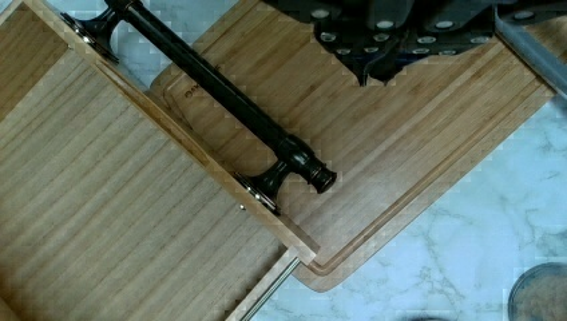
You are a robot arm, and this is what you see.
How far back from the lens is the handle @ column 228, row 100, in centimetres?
37.9
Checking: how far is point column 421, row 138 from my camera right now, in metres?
0.420
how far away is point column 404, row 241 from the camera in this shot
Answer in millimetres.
416
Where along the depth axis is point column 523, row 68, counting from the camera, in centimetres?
41.5
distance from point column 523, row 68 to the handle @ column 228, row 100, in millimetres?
296
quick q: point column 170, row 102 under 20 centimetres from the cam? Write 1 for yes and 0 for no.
0
